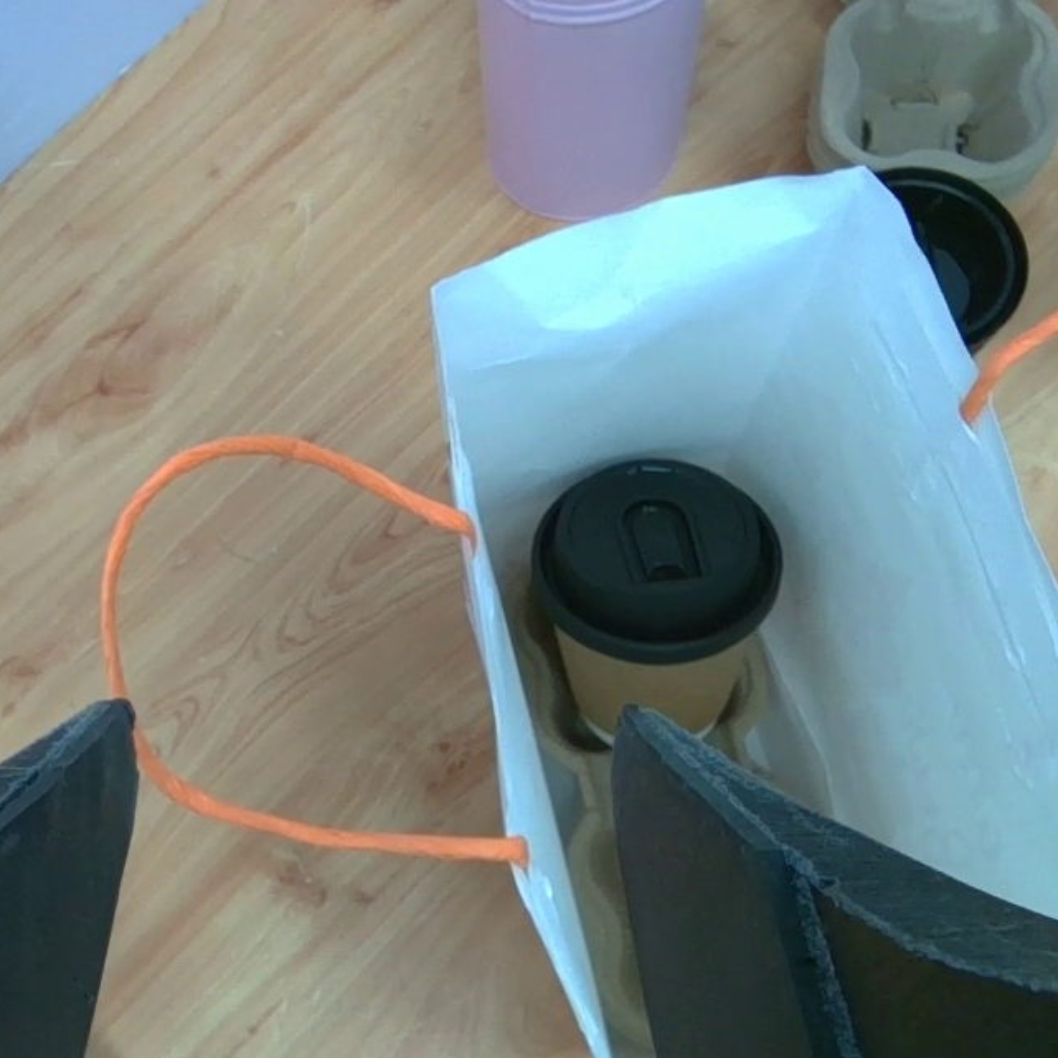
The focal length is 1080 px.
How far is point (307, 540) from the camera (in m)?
0.543
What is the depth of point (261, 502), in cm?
55.2
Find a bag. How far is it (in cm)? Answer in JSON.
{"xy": [717, 332], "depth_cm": 31.8}
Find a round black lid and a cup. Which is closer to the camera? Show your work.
Round black lid: pixel (659, 542), depth ≈ 38.4 cm
Cup: pixel (585, 60), depth ≈ 46.3 cm
Compare the depths: 38.4 < 46.3
Closer: round black lid
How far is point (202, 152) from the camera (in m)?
0.618
